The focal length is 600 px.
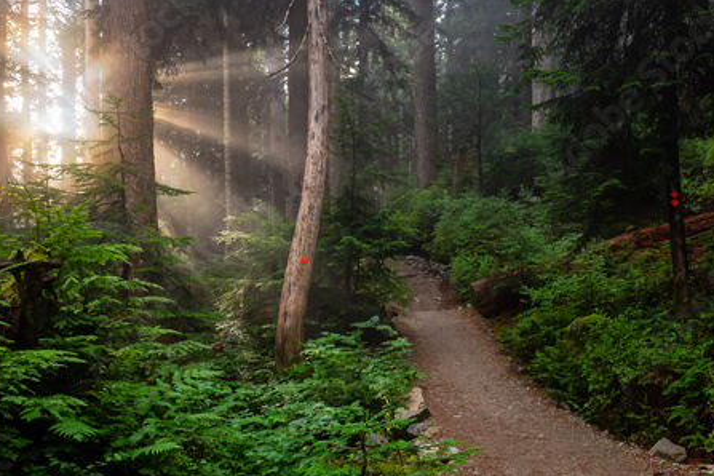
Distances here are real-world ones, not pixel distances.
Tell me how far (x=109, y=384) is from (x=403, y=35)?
67.0 feet

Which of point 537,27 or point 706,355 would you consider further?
point 537,27

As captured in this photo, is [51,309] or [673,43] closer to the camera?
[51,309]

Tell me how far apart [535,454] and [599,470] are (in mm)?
941

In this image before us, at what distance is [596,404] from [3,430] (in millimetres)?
6736

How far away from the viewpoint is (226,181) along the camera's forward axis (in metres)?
29.5

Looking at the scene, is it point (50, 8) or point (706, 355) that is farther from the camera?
point (50, 8)

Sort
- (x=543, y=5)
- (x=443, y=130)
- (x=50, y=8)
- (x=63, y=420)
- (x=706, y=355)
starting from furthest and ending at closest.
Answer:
(x=50, y=8), (x=443, y=130), (x=543, y=5), (x=706, y=355), (x=63, y=420)

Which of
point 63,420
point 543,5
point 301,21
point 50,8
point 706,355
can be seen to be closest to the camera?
point 63,420

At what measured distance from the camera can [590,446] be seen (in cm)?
707

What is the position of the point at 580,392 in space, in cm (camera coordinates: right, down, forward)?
(353, 244, 873)

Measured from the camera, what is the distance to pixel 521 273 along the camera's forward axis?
1423 centimetres

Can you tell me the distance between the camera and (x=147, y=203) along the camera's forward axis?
13365 millimetres

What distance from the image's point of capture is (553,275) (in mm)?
12770

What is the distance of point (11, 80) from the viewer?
83.5ft

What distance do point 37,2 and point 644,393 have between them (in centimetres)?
4168

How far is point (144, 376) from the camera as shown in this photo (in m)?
6.07

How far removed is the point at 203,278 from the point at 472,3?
33.5 metres

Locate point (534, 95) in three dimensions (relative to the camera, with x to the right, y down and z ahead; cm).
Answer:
(734, -561, 2449)

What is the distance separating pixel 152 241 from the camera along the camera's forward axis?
11.2 meters

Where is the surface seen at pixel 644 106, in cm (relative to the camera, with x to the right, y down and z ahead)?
(445, -203, 891)

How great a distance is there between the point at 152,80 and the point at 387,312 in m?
6.70

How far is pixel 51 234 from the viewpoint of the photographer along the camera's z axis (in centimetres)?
595
